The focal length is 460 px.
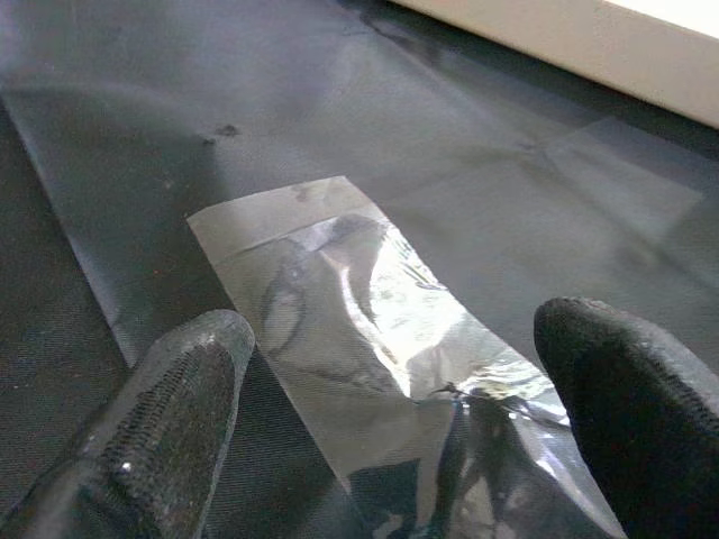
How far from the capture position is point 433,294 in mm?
147

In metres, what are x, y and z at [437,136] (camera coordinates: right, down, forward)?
(0.038, -0.067, 0.231)

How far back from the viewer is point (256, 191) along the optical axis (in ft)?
0.60

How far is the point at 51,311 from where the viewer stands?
14.2 cm

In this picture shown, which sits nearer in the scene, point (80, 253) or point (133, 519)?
point (133, 519)

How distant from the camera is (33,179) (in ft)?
0.59

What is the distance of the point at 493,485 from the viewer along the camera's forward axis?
93 mm

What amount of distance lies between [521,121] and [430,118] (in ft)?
0.17

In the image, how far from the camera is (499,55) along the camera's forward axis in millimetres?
300

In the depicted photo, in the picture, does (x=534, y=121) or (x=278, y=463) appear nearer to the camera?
(x=278, y=463)

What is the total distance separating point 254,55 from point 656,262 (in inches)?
9.13

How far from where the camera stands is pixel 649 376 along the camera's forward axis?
67 millimetres

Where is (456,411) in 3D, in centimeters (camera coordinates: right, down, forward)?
(2.2, 3.3, 10.6)

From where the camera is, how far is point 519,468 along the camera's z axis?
0.09m

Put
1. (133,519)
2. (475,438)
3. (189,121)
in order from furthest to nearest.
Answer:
(189,121)
(475,438)
(133,519)

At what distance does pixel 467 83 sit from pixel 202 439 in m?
0.26

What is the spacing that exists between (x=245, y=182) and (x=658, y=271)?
17.0 cm

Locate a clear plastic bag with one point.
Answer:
[370,337]
